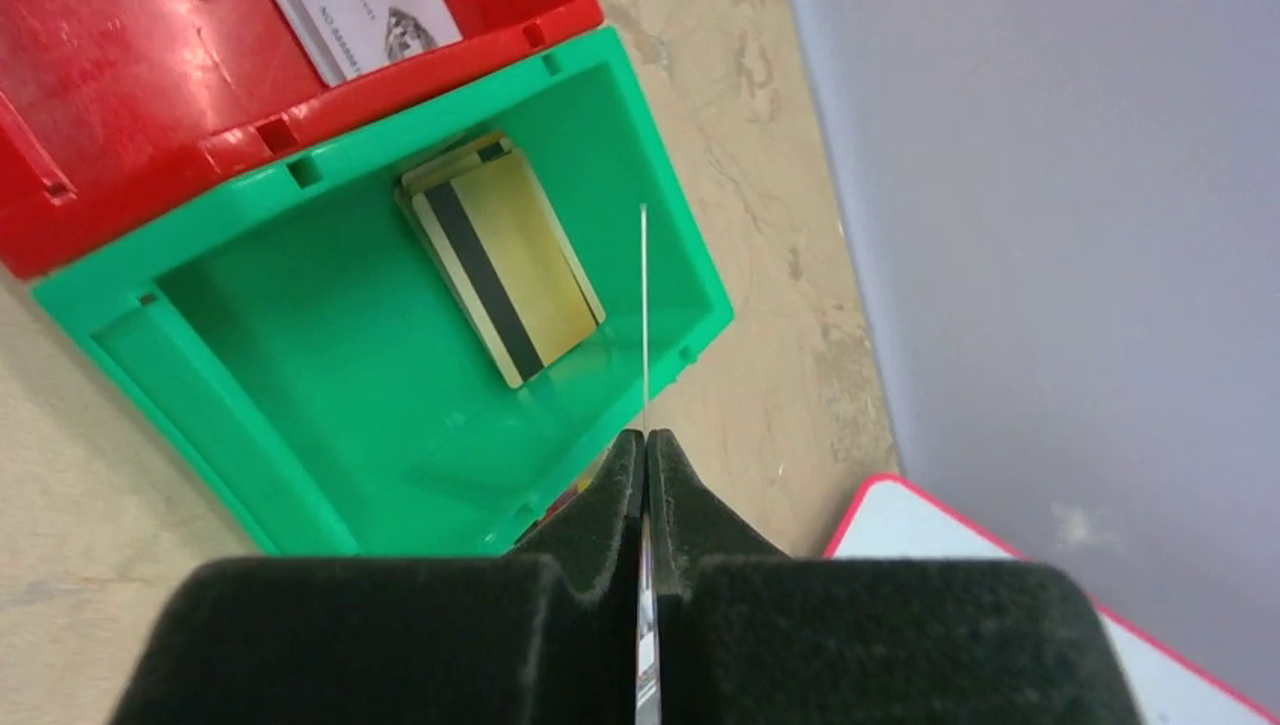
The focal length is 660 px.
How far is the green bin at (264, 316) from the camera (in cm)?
21.3
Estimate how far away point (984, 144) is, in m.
0.427
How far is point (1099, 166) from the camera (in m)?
0.389
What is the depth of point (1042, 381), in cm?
46.8
